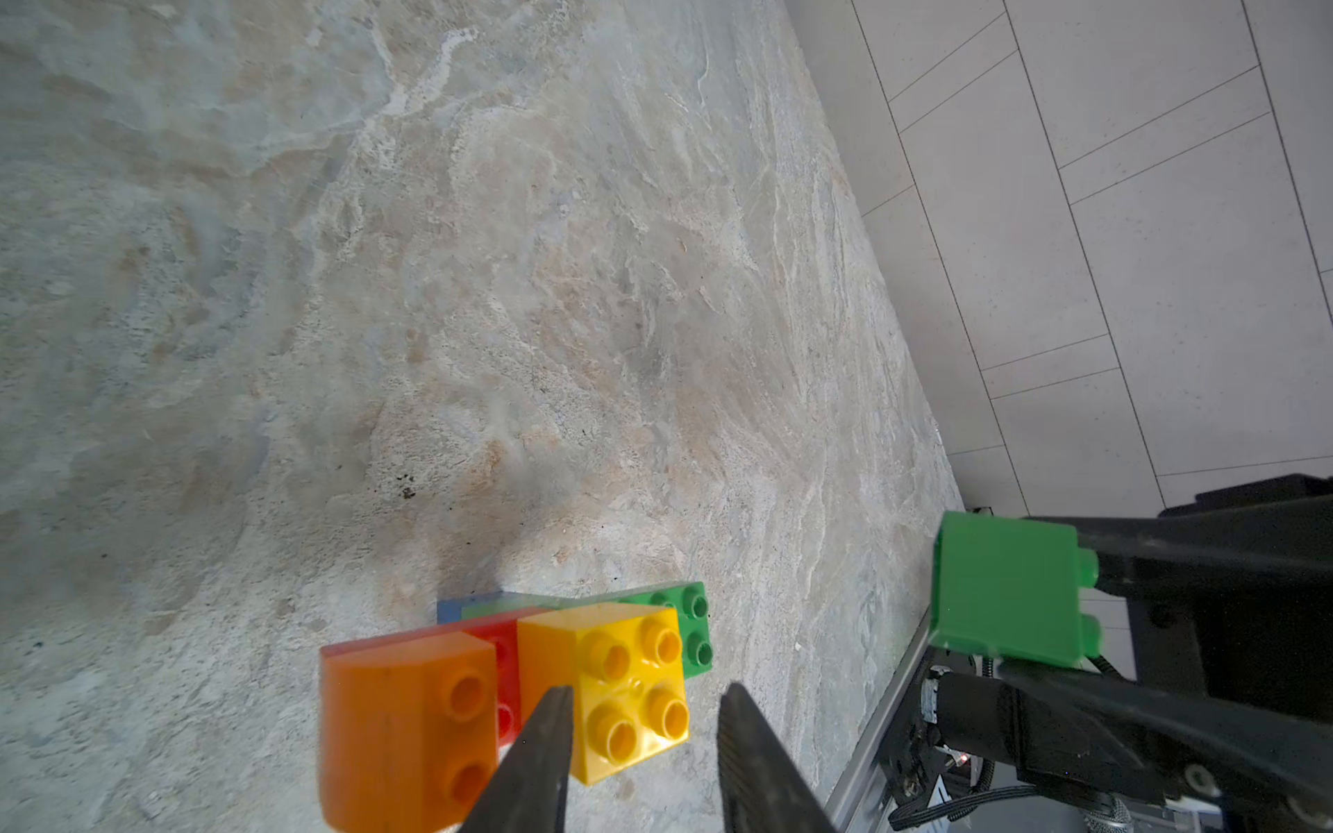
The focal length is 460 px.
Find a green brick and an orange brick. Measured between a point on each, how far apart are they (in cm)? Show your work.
Green brick: at (1011, 568), depth ~ 12.0 cm
Orange brick: at (409, 736), depth ~ 9.3 cm
Difference across the image ~ 14.3 cm
Depth difference = 12.0 - 9.3 = 2.7 cm
Straight-line distance = sqrt(difference across the image**2 + depth difference**2) = sqrt(14.3**2 + 2.7**2) = 14.6 cm
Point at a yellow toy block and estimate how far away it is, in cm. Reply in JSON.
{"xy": [604, 649], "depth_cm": 10.9}
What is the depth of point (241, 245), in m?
0.19
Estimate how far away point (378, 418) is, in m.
0.21
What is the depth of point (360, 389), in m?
0.21
